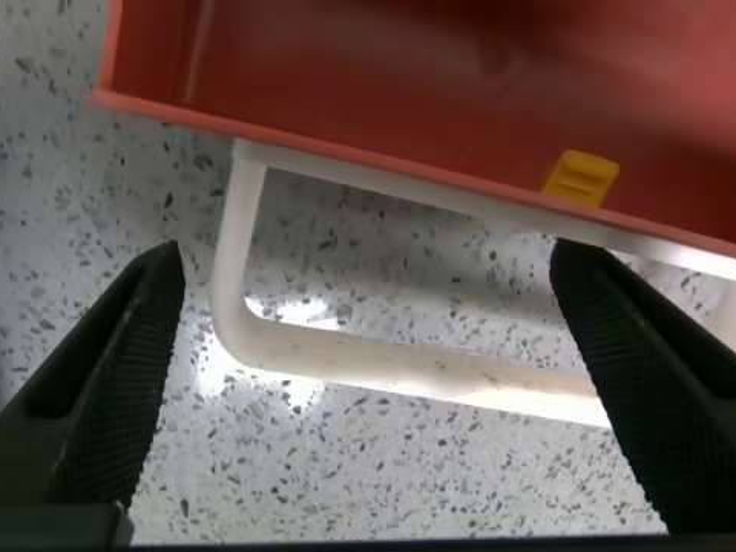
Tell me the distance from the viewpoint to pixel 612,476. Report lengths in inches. approx. 8.2 in
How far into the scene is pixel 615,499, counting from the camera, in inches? approx. 8.3 in
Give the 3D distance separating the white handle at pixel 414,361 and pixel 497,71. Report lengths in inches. approx. 3.4 in
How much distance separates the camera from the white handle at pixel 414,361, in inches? approx. 5.7 in
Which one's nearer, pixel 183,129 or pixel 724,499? pixel 724,499
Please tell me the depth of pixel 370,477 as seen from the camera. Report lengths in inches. approx. 7.2 in
